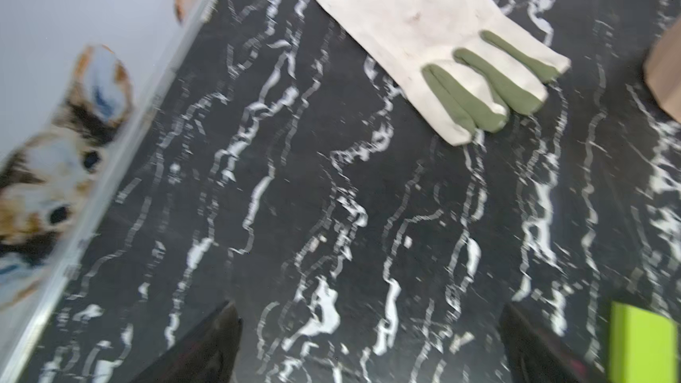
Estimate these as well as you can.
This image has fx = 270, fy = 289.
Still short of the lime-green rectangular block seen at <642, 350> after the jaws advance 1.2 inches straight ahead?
Yes
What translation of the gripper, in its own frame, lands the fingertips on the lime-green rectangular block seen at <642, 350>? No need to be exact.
7 inches right, 4 inches down and 2 inches forward
